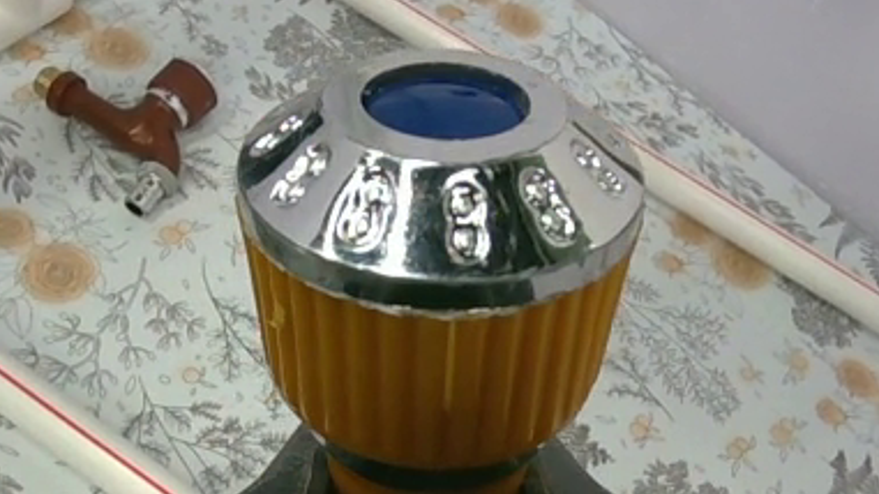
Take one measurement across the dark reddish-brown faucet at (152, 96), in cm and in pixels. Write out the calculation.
True size ≈ 6.8 cm
Opposite edges: (103, 135), (192, 66)
Apparent size = √((192 − 103)² + (135 − 66)²) = 113 px
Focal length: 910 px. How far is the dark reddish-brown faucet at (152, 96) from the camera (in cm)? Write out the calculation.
Distance = focal length × true size / apparent size = 910 × 6.8 / 113 = 54.8 cm
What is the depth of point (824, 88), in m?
0.638
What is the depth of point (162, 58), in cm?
59.6
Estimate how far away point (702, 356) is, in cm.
56.5
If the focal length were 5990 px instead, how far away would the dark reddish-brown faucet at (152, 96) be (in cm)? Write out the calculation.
Distance = focal length × true size / apparent size = 5990 × 6.8 / 113 = 360.5 cm
